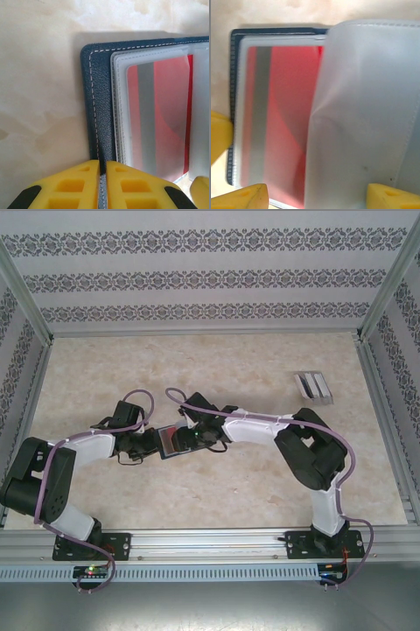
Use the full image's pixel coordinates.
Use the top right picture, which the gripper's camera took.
Input: For alignment with the frosted sleeve page at column 370, row 113, is a left correction of the hand required?
[A] Yes
[B] No
Output: B
Input: how far is the red card at column 282, row 108 away from the gripper tips
[A] 0.015 metres
[B] 0.088 metres
[C] 0.049 metres
[D] 0.027 metres
Output: C
Input: How far in front of the end effector tip, along its axis, is the frosted sleeve page at column 370, row 113?
Output: 0.011 metres
Input: In its own camera frame, must the tool tip rise or drop to point straight at the frosted sleeve page at column 370, row 113?
[A] down
[B] up
Output: B
